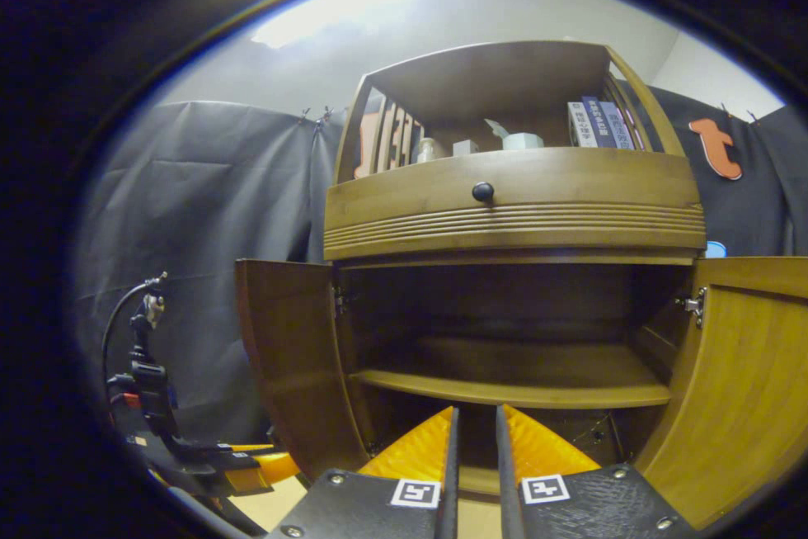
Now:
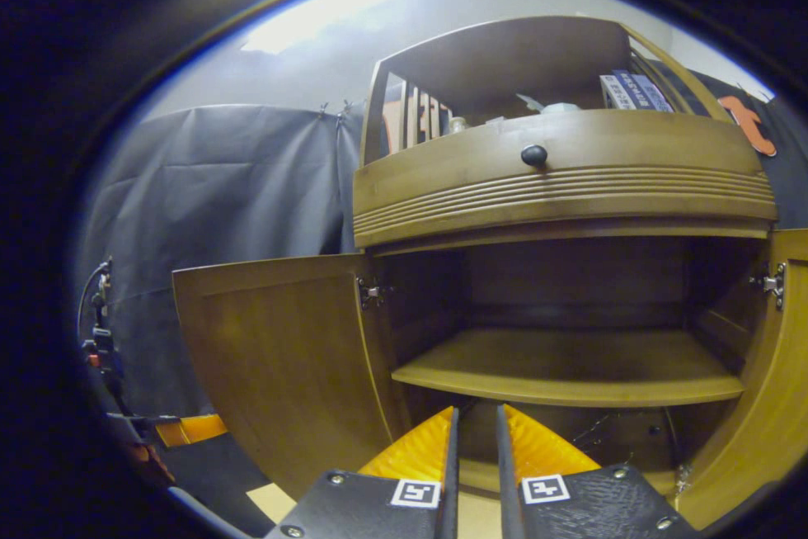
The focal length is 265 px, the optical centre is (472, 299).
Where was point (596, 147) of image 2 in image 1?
[540, 184]
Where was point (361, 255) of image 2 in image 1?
[330, 267]
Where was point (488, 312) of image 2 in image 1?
[442, 322]
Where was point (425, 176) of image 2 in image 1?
[390, 201]
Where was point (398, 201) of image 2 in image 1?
[365, 222]
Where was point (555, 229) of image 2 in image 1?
[496, 255]
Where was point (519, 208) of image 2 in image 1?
[466, 237]
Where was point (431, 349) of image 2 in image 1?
[390, 354]
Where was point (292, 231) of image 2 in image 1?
[262, 235]
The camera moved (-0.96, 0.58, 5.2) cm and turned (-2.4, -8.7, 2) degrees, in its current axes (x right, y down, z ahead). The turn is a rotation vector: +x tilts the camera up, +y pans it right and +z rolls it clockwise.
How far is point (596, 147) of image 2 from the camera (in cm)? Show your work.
In image 1: (540, 184)
Lens distortion: too large to triangulate
Depth by eye ≈ 20.4 cm
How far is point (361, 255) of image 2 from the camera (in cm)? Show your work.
In image 1: (330, 267)
Lens distortion: too large to triangulate
Depth by eye ≈ 35.7 cm
